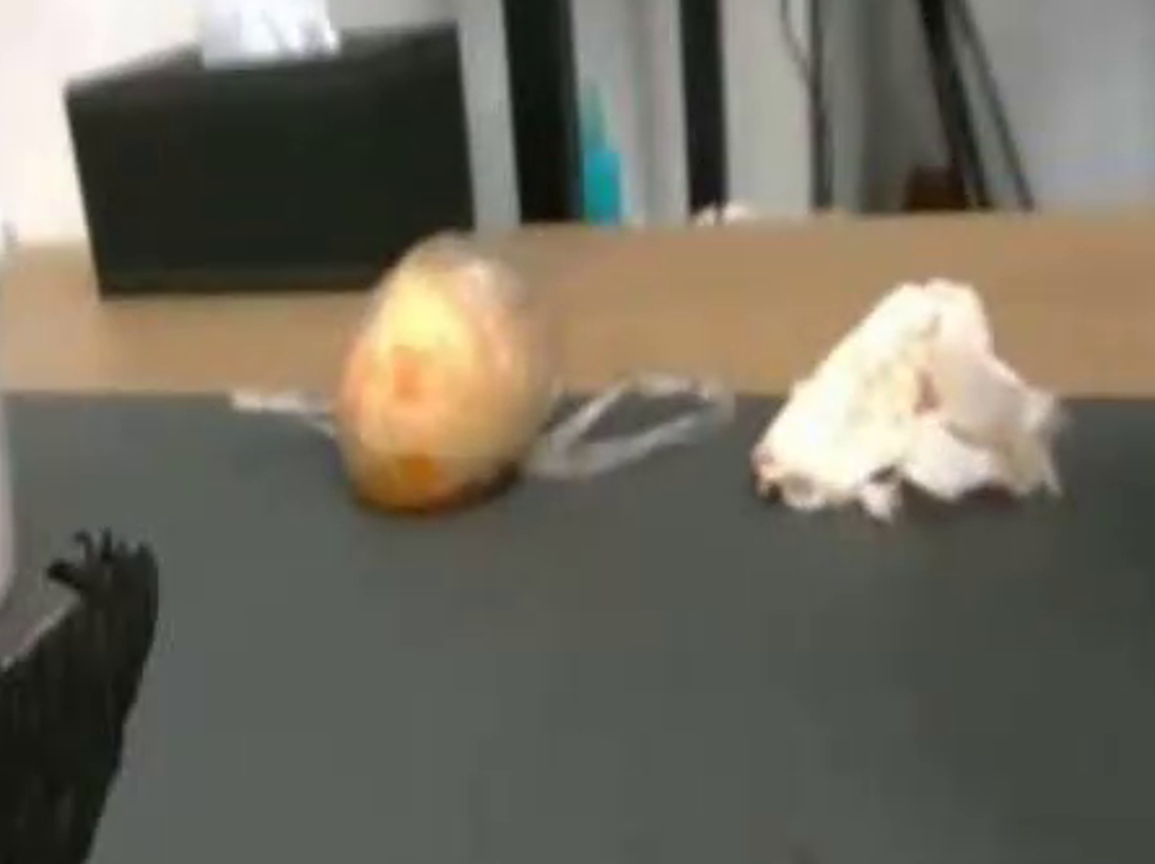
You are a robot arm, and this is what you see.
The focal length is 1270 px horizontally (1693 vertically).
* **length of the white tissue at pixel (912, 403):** 8.2 cm
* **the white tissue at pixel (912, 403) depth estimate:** 44.4 cm
